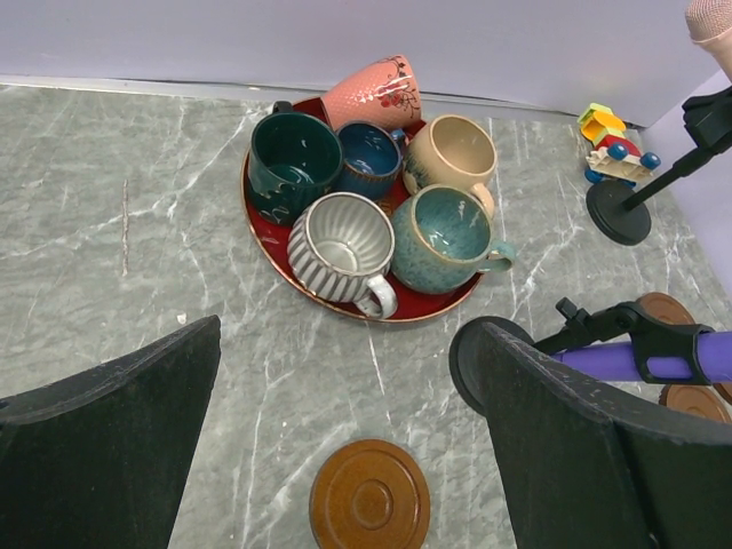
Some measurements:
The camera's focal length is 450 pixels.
the teal cup at (443, 233) left-right relation to gripper: Right.
the red plate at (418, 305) L/R of the fingertips: Right.
fingertip closer (the pink cup at (380, 96) or the brown coaster at (370, 496)): The brown coaster.
